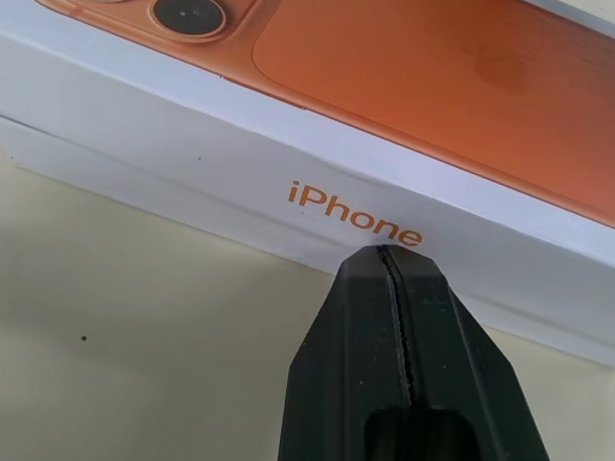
(1) What distance is the white box at (135, 177) from the camera at in cm?
Solution: 10.1
(2) Compute the depth of the surface at (386, 82) in camera coordinates. In cm, please.
Solution: 9.0
(3) Under 4 cm from the camera, the surface at (189, 15)?
Solution: No.
